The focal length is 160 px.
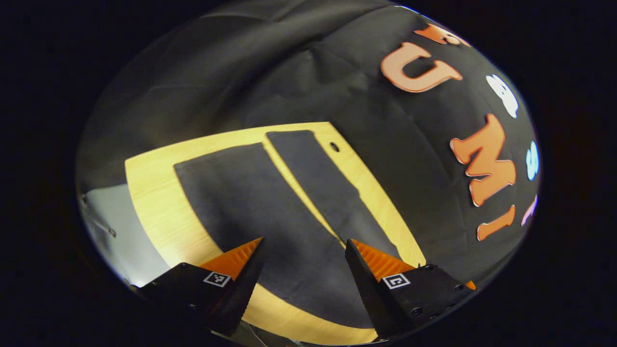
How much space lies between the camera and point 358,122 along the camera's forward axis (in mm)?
681

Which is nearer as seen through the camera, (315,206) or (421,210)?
(315,206)

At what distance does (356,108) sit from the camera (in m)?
0.66

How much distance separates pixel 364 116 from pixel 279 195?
1.992 feet

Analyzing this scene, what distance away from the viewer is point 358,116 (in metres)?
0.67

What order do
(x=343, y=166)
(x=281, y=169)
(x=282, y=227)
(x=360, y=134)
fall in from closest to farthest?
(x=282, y=227) → (x=281, y=169) → (x=343, y=166) → (x=360, y=134)

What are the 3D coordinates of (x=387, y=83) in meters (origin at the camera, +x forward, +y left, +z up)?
(0.521, -0.368, 0.492)

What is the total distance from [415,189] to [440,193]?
13.4 centimetres

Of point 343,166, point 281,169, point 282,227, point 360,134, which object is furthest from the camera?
point 360,134

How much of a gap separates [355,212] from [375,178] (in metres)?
0.39

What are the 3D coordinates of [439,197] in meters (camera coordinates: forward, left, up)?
(0.486, -0.571, -0.103)

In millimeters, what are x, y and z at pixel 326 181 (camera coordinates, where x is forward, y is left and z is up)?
(414, -49, -15)

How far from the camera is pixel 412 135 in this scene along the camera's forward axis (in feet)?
1.84

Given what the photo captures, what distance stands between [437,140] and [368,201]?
17.29 inches

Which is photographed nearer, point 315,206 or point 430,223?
point 315,206

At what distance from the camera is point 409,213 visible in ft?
2.08

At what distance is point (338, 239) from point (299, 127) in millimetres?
405

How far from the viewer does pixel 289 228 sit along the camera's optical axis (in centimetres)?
26.8

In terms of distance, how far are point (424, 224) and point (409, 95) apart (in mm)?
697

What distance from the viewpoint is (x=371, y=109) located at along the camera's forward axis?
24.41 inches

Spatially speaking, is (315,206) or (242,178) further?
(315,206)

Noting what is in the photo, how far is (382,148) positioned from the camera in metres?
0.67

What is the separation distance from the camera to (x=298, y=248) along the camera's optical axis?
9.94 inches
